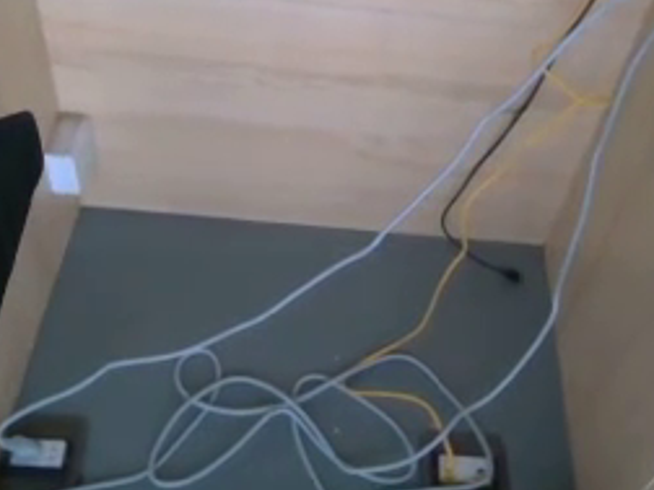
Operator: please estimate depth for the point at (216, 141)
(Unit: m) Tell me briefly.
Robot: Along the camera's viewing axis, the point at (216, 141) is 1.2 metres out.
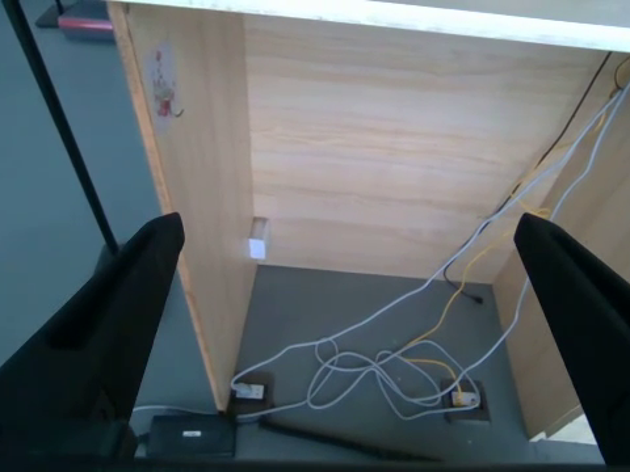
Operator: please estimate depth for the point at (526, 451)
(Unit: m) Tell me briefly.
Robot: Along the camera's viewing axis, the point at (526, 451) is 1.1 metres out.
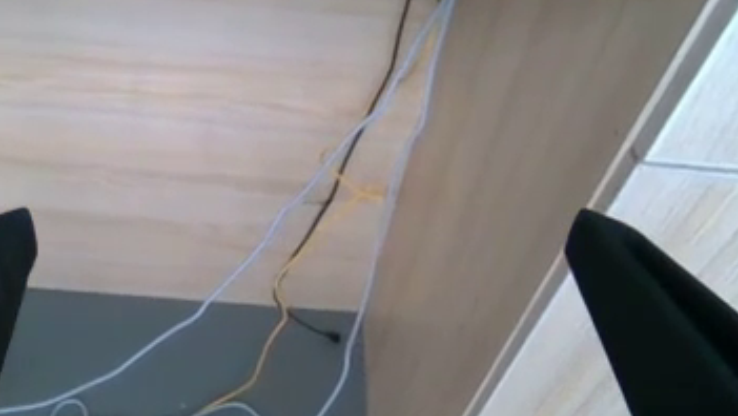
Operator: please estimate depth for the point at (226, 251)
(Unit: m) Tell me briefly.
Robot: Along the camera's viewing axis, the point at (226, 251) is 1.2 metres out.
